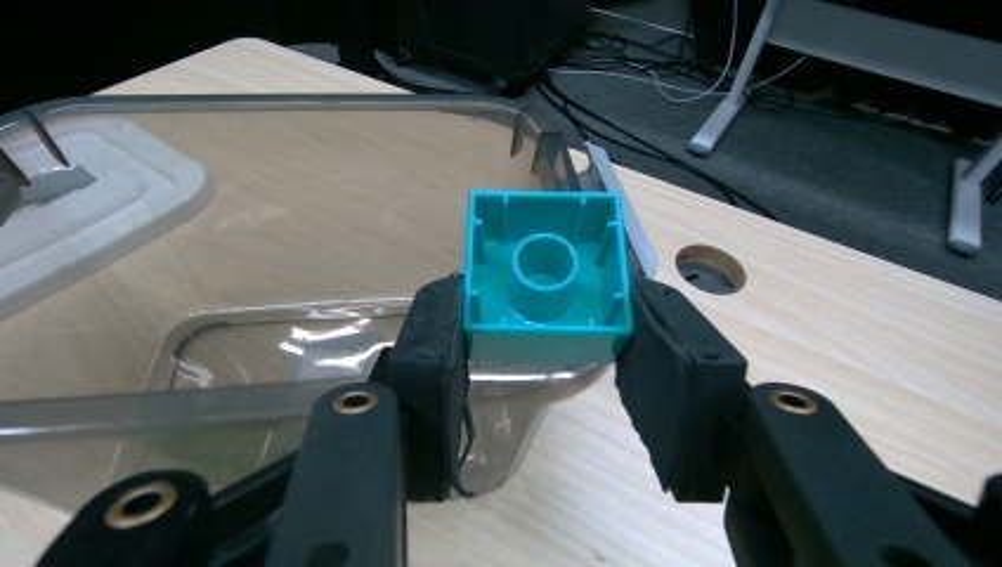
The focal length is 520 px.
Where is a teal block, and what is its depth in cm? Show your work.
Position in the image: (547, 313)
Edge pixels: (546, 360), (550, 192)
Size in pixels = √((550 - 546)² + (360 - 192)²) = 168 px
Real size ≈ 3.2 cm
Depth = focal length × real size / size in pixels = 520 × 3.2 / 168 = 9.9 cm
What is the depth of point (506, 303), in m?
0.101
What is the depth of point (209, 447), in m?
0.164
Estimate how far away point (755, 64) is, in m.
1.723
